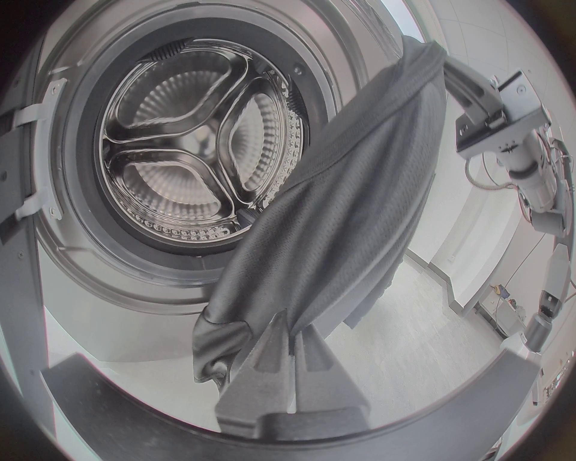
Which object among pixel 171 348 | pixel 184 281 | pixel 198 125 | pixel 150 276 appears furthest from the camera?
pixel 198 125

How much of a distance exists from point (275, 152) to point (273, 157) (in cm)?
1.7

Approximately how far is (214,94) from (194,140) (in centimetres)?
12.3

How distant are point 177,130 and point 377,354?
982 mm

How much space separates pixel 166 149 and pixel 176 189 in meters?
0.108

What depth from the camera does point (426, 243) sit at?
171.3cm

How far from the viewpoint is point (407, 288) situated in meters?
1.064

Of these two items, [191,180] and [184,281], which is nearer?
[184,281]

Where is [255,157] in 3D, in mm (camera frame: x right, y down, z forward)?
(-98, -225, 447)

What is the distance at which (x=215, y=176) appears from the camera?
398 mm

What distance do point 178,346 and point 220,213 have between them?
37.8 cm

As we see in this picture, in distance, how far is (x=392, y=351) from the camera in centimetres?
49.6

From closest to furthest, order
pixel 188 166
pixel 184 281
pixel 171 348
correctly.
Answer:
pixel 184 281 < pixel 171 348 < pixel 188 166

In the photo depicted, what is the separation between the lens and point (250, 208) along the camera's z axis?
51.2 centimetres

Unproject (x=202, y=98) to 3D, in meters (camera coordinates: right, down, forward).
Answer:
(-0.198, -0.308, 0.268)

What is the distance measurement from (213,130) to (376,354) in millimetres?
932

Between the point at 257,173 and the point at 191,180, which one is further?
the point at 257,173

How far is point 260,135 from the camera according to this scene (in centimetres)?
41.8

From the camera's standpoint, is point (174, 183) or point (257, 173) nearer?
point (174, 183)

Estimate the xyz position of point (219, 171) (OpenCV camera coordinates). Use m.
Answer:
(-0.188, -0.162, 0.393)

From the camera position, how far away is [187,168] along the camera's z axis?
34.6 cm

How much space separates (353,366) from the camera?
41.0cm

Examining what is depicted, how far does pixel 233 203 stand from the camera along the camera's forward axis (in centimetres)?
48.3
